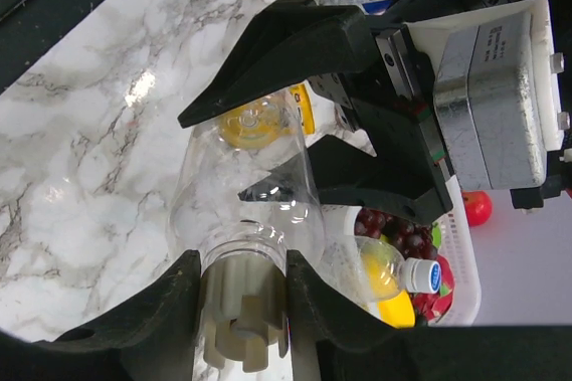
If the blue-and-white cap at 424,273 were knocked directly away from the pale whitish cap at 239,317, would it slide toward the right or left edge of the picture?
Answer:
right
If every pixel's x is replaced by image width minus x, does the blue-and-white cap at 424,273 then sit to the left or right of the pale whitish cap at 239,317?
Answer:
left
